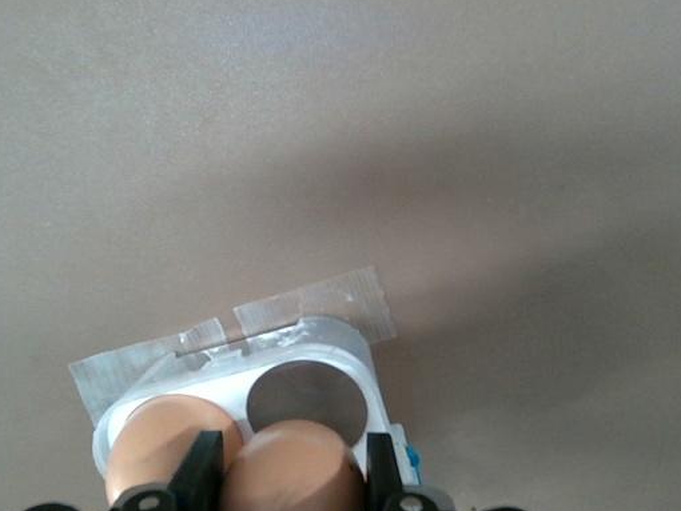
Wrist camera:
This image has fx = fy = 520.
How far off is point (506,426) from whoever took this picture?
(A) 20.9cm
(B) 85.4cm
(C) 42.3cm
(A) 20.9cm
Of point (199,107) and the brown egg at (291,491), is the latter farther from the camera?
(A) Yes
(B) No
(B) No
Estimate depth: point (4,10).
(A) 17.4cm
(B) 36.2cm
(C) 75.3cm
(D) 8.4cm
(A) 17.4cm
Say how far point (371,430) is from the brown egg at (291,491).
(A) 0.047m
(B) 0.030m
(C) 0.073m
(A) 0.047m
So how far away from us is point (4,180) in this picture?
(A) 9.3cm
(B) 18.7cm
(B) 18.7cm
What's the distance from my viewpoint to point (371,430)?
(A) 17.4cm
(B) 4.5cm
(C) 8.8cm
(A) 17.4cm
